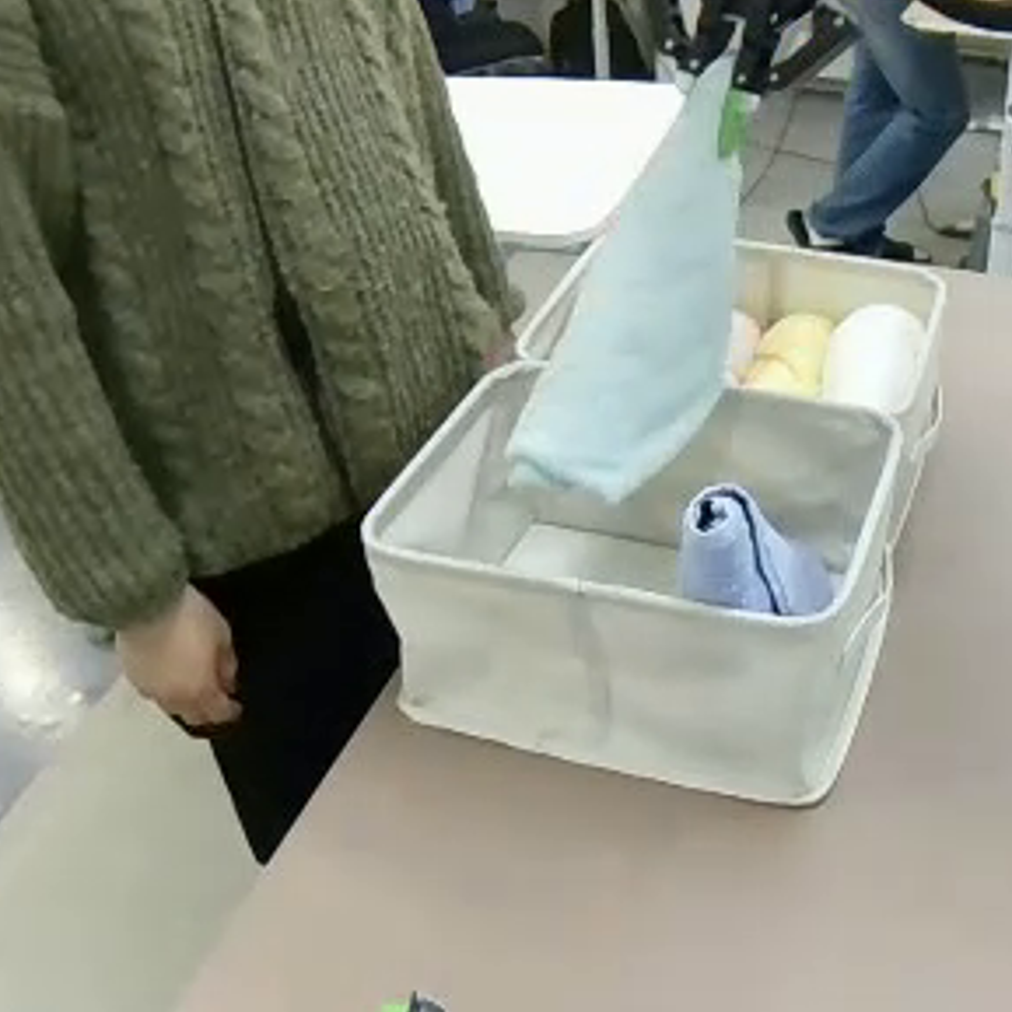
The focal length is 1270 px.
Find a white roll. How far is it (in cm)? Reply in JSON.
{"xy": [873, 362], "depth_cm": 91.1}
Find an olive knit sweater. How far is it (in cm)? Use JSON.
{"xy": [152, 103], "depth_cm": 64.7}
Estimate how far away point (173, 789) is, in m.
1.927
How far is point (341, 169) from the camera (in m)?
0.766
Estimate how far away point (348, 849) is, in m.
0.706
